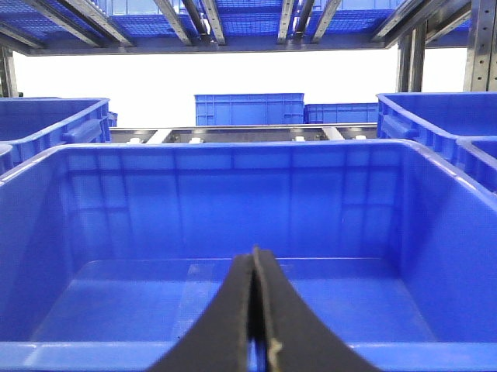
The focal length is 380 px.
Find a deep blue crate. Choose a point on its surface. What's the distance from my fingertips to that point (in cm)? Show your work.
Where the fingertips would meet: at (255, 281), depth ≈ 11.7 cm
Deep blue crate: at (283, 108), depth ≈ 152.7 cm
Ahead = object depth − fingertip depth = 152.7 − 11.7 = 141.0 cm
Right of the fingertips ≈ 14.8 cm
Down from the fingertips ≈ -30.8 cm
Total distance = √(ahead² + right² + down²) = √(141.0² + 14.8² + (-30.8)²) = 145.1 cm
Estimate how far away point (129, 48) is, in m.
2.068
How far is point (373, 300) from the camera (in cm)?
43.4
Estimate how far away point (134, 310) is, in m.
0.427
